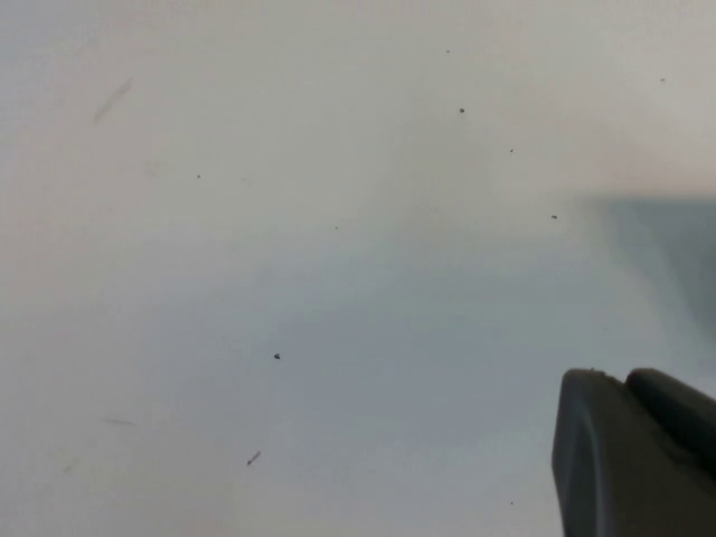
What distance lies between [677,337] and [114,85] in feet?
1.143

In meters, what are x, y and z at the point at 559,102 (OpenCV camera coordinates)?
(0.117, -0.100, 0.386)

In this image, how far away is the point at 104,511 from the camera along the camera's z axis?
243mm

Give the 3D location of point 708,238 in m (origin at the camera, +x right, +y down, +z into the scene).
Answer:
(0.159, -0.017, 0.306)

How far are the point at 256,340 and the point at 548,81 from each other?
241 mm

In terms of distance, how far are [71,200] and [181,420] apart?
0.151 metres

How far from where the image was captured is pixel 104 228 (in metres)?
0.336

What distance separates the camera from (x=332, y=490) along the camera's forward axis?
23.9 centimetres

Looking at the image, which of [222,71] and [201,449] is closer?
[201,449]

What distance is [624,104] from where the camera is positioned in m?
0.380

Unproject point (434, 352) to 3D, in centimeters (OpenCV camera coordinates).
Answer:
(3.3, 3.1, 27.4)

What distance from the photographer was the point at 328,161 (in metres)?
0.363

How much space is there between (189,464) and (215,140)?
0.196 metres

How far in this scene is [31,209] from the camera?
34.9 centimetres

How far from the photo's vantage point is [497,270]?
0.302 m

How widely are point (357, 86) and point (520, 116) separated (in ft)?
0.325

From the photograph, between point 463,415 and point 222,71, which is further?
point 222,71

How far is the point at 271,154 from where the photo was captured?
369 millimetres

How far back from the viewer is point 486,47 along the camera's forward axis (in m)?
0.432

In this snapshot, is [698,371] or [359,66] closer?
[698,371]

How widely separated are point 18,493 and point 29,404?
0.039 m
